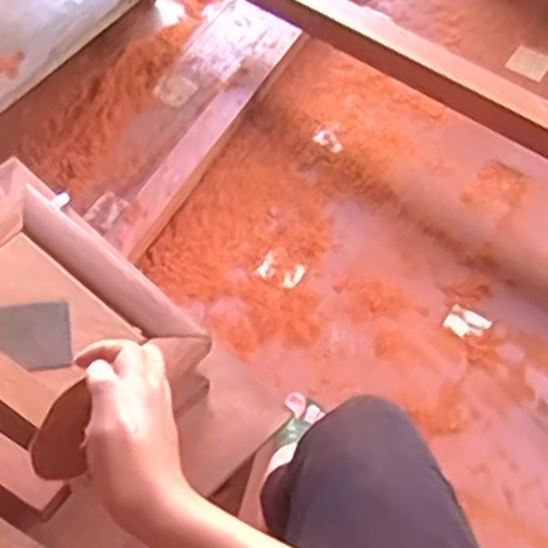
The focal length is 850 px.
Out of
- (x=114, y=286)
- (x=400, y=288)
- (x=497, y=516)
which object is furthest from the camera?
(x=400, y=288)

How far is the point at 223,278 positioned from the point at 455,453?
454 mm

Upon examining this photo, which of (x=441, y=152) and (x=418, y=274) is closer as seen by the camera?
(x=418, y=274)

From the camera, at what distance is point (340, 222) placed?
1.499 metres

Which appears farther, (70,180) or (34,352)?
(70,180)

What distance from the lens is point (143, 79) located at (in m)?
1.634

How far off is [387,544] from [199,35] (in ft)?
4.365

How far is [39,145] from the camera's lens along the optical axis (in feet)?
5.051

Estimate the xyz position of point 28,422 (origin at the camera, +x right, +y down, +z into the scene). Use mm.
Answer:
(-184, 111, 612)

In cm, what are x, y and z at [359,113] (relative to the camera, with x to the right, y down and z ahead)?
(15.3, -29.5, 165.3)

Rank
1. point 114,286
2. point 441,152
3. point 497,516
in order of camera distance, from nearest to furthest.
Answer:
point 114,286 < point 497,516 < point 441,152

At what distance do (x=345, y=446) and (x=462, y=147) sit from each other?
3.395 feet

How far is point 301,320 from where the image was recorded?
137.5 cm

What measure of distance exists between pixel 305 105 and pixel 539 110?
1.386 ft

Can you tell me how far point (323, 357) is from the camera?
4.477ft

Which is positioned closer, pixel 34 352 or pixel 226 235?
pixel 34 352

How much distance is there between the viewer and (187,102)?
1.602m

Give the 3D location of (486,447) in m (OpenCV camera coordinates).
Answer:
(0.321, 0.268, 1.325)

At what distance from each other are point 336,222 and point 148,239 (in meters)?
0.325

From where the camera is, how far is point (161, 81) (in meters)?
1.622

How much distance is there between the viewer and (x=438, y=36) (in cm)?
182.8

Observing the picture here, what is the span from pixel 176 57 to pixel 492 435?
2.966ft

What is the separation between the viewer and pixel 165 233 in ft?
4.760
